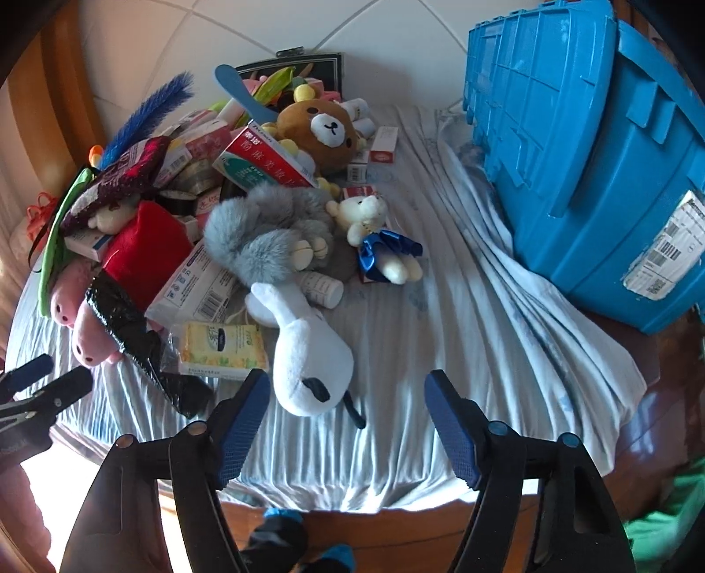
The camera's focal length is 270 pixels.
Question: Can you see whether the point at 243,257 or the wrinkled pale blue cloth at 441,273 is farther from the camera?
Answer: The wrinkled pale blue cloth at 441,273

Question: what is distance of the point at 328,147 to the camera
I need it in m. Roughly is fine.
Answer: 0.33m

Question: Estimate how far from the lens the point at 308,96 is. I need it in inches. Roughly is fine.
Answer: 13in

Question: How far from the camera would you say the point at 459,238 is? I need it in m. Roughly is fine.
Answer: 0.31m

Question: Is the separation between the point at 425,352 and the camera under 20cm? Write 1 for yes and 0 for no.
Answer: 0

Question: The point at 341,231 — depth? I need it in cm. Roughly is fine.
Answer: 29cm

